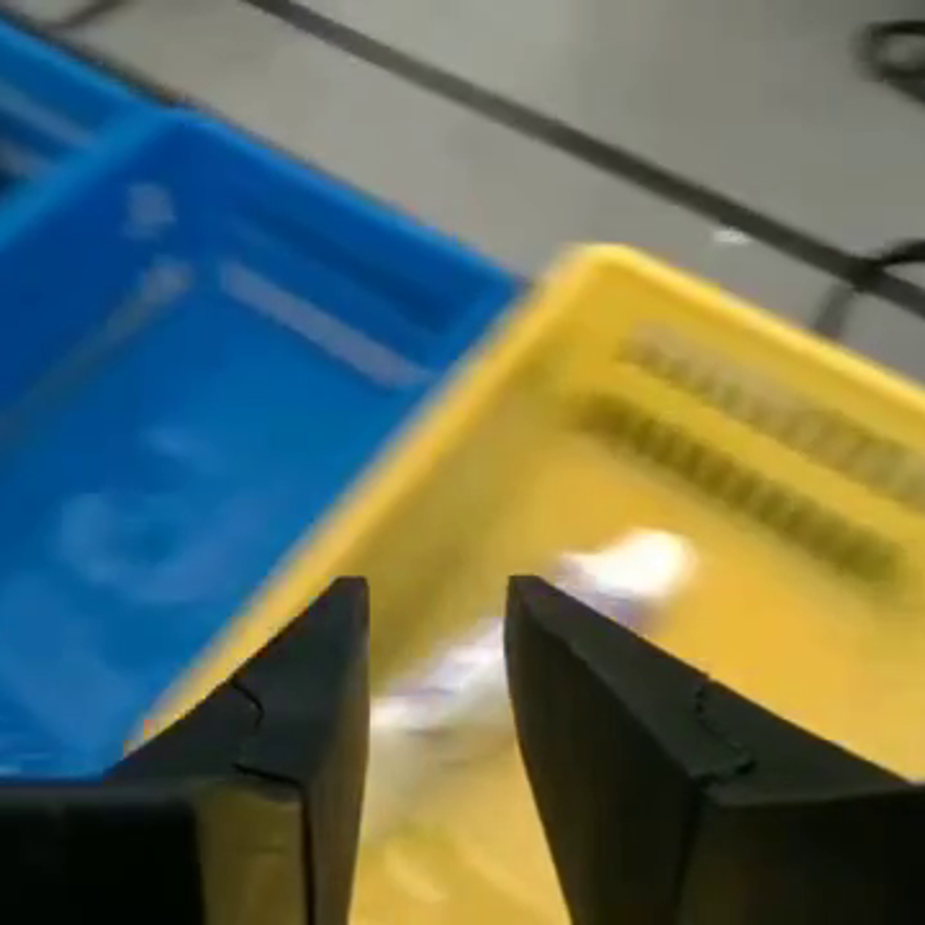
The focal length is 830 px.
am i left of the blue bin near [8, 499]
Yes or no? no
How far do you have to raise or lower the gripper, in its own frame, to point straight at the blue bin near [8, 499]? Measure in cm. It's 3.3 centimeters down in the gripper's frame.
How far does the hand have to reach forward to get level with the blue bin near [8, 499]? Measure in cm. The blue bin near [8, 499] is 11.4 centimeters ahead.
